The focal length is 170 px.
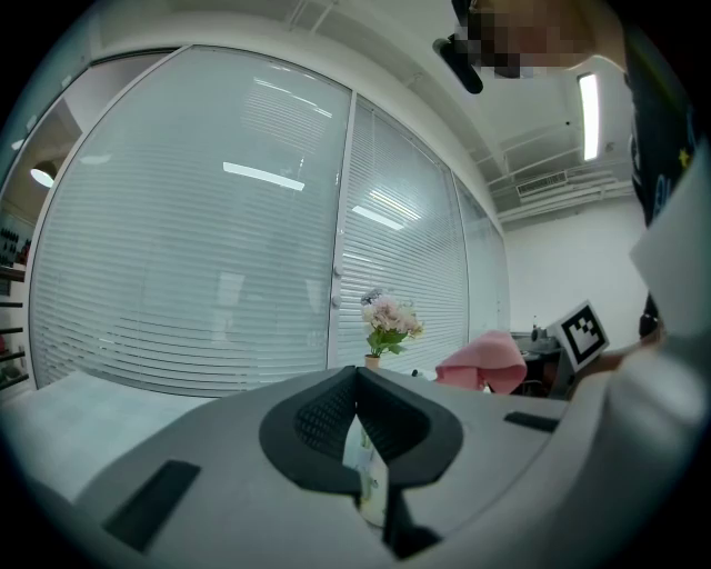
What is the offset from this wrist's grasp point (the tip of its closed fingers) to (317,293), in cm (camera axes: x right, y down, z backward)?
(-12.0, -2.4, -39.9)

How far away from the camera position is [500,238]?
2.21m

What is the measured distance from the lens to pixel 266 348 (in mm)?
418

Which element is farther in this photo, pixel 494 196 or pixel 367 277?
pixel 494 196

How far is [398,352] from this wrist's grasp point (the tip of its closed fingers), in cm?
38.7

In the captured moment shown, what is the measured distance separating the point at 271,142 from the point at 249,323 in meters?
0.61

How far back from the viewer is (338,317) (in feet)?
1.70

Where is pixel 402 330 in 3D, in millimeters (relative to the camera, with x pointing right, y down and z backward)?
(116, 109, -381)

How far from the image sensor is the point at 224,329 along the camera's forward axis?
14.37 inches

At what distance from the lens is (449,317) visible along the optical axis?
919mm

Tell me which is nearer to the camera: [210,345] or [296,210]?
[210,345]

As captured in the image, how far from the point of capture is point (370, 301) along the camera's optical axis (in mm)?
452

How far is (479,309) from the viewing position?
48.35 inches

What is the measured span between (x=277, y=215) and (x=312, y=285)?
0.793 feet

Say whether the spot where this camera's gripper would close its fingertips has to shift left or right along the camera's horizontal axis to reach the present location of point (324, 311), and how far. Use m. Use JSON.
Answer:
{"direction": "left", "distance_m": 0.098}

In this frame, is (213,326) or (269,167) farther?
(269,167)

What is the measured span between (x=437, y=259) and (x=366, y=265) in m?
0.53

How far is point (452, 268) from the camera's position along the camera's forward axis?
1.00m

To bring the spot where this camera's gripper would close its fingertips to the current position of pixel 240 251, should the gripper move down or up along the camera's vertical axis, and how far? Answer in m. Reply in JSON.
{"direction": "up", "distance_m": 0.143}

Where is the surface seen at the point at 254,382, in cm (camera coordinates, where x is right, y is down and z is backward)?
(-27.4, 27.4, -38.7)

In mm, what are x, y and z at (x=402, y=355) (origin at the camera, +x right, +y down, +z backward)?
(210, 302, -670)

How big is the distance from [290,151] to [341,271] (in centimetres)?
47.8

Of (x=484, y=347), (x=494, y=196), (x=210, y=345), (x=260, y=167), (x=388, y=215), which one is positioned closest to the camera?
(x=484, y=347)

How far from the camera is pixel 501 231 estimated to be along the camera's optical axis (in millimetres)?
2304

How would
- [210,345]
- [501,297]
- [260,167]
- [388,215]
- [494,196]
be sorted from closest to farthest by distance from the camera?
[210,345] → [260,167] → [388,215] → [501,297] → [494,196]

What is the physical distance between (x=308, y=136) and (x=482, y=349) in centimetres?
83.7

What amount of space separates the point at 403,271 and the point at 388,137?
85.8 cm
